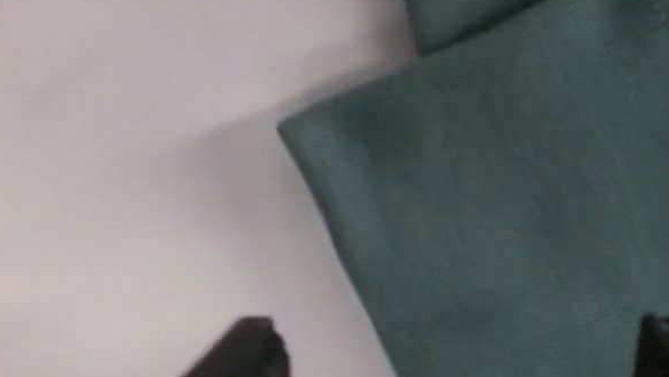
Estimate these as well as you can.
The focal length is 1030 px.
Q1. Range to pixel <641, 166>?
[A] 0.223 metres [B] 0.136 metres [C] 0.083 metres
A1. B

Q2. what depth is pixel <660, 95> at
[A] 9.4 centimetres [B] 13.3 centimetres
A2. B

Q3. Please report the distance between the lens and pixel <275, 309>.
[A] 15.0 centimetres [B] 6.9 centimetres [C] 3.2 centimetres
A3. A

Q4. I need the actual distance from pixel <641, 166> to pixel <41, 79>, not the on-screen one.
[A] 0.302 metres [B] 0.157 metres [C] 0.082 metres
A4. C

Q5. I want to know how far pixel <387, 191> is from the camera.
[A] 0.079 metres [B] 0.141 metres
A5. B

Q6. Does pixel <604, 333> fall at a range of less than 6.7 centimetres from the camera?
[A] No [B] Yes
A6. A

